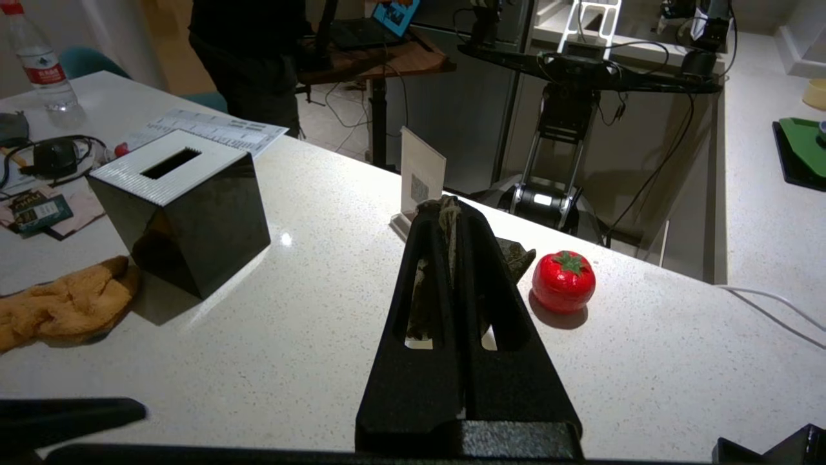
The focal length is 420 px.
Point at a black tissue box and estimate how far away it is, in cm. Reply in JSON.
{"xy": [180, 214], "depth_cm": 46.9}
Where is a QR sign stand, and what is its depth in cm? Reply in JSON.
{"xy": [421, 180], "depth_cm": 59.5}
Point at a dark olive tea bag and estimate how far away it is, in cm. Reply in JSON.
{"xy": [446, 226], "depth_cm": 12.3}
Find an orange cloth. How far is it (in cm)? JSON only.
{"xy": [64, 303], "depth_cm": 48.8}
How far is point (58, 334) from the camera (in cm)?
47.3
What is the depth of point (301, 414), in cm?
43.6
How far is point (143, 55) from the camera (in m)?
2.254
